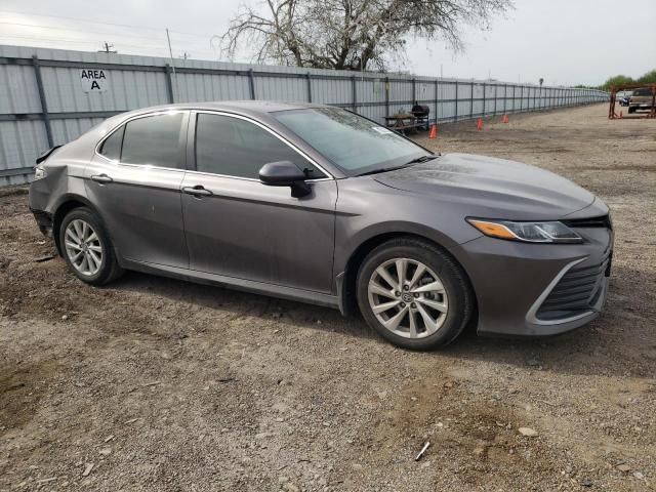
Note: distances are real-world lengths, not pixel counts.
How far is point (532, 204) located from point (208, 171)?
2.26 m

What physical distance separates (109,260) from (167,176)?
1057 millimetres

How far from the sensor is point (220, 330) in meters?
3.87

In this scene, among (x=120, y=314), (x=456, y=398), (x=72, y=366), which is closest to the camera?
(x=456, y=398)

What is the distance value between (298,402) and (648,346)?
2.23 metres

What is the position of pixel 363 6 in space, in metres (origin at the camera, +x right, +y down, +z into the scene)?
(1.76, -11.92, 26.42)

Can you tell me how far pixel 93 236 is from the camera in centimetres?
460

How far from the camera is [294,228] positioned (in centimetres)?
356

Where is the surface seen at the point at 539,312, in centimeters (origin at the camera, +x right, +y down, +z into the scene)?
(122, 38, 305)

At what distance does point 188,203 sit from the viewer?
13.0ft

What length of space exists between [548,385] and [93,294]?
368 centimetres

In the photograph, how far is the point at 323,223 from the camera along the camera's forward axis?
136 inches

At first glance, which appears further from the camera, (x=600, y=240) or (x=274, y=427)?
(x=600, y=240)

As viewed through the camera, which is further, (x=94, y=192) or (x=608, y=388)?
(x=94, y=192)

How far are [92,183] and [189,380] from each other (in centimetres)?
218

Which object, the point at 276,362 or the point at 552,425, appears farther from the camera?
the point at 276,362

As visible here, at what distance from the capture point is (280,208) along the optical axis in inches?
141

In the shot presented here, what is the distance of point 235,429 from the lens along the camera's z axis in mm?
2688

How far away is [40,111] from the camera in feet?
35.6

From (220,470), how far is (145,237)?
2.39 m

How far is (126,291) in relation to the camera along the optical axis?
4684mm

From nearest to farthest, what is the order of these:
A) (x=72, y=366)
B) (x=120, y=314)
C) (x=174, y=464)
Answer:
(x=174, y=464) < (x=72, y=366) < (x=120, y=314)

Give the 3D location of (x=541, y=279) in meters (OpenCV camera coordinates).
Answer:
(1.20, 0.19, 2.99)
